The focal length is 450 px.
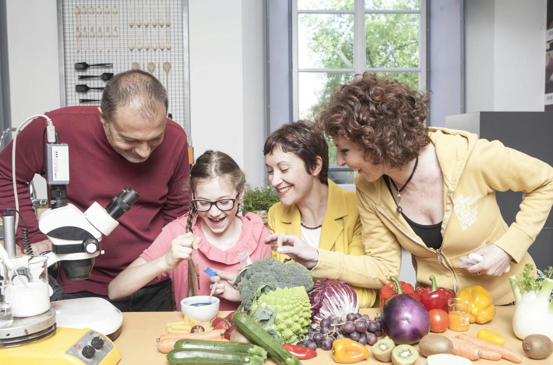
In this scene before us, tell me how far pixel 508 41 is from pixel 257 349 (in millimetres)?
4482

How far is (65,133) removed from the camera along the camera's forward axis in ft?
6.46

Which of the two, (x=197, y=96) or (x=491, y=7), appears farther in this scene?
(x=491, y=7)

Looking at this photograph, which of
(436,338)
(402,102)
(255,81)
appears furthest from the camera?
(255,81)

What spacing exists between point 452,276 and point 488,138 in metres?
2.12

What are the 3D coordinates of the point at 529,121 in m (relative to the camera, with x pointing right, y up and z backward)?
(1.99, 0.48, -3.53)

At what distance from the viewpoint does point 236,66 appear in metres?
3.40

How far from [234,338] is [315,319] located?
0.33m

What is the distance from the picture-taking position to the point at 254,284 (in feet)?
4.67

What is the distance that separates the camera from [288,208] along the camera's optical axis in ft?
7.13

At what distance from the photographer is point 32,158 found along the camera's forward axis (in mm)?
1927

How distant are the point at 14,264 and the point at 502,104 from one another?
462 cm

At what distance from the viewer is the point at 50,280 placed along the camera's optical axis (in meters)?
1.36

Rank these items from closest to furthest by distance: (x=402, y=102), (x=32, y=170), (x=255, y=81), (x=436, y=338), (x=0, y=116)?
(x=436, y=338) → (x=402, y=102) → (x=32, y=170) → (x=0, y=116) → (x=255, y=81)

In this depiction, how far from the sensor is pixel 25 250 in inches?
55.5

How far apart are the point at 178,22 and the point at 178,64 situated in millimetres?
320

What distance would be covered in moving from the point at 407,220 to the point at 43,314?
1274 mm

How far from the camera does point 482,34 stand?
488 cm

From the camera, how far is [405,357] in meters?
1.23

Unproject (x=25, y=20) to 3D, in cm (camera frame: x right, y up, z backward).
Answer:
(-188, 121, -336)

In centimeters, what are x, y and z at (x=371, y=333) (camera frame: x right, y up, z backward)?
(29, -47, -139)

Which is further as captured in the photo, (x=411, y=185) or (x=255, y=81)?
(x=255, y=81)
